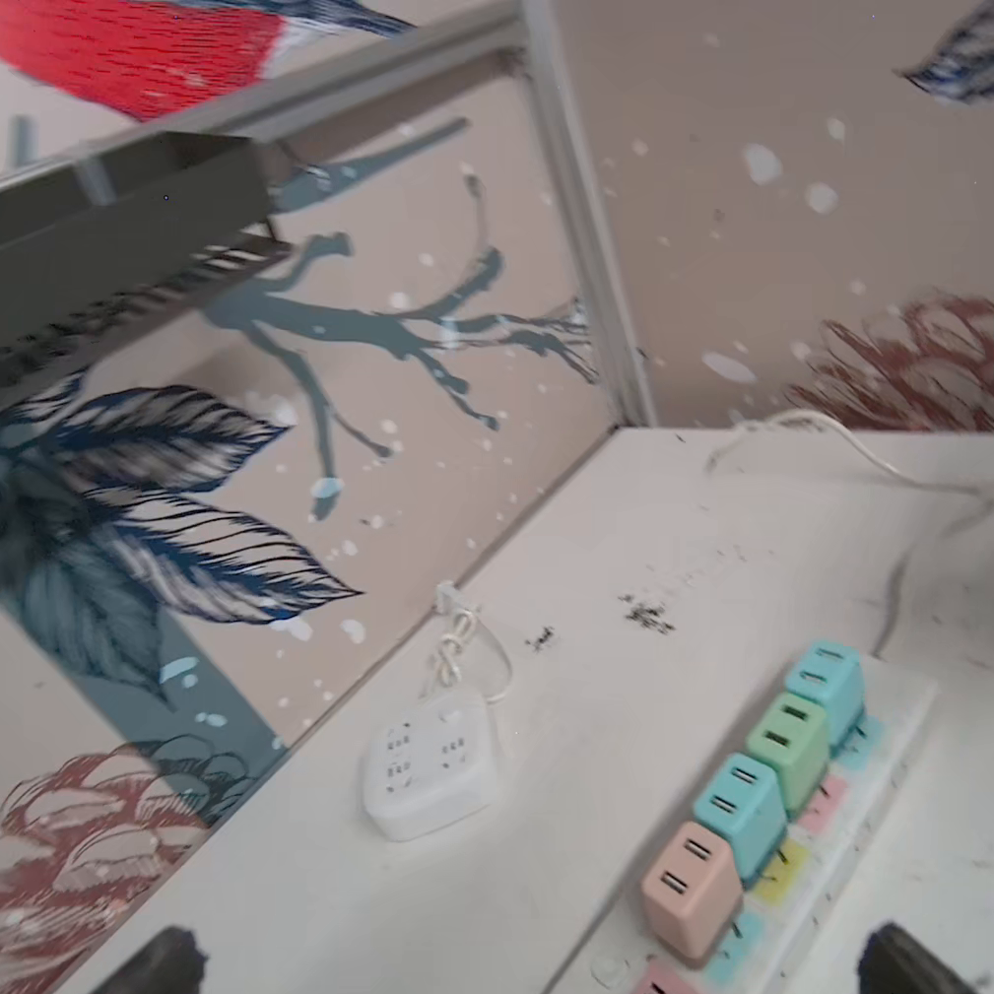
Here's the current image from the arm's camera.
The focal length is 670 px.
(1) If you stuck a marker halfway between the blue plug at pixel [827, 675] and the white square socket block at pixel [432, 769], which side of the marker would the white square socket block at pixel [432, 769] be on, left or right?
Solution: left
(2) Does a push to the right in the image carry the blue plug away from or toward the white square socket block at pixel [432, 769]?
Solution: away from
